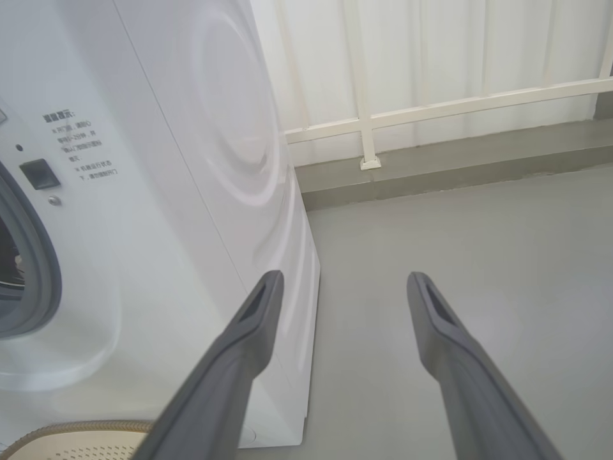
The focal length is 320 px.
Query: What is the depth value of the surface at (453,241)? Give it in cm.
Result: The camera is separated from the surface at (453,241) by 81 centimeters.
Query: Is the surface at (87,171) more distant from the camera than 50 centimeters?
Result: no
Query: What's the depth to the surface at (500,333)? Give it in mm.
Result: From the viewpoint of this photo, the surface at (500,333) is 545 millimeters away.
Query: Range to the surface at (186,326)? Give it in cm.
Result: From where the picture was taken, the surface at (186,326) is about 31 centimeters away.
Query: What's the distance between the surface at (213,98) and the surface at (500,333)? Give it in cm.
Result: A string stretched from the surface at (213,98) to the surface at (500,333) would measure 60 centimeters.
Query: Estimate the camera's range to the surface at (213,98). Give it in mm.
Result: From the lens, the surface at (213,98) is about 358 millimeters away.
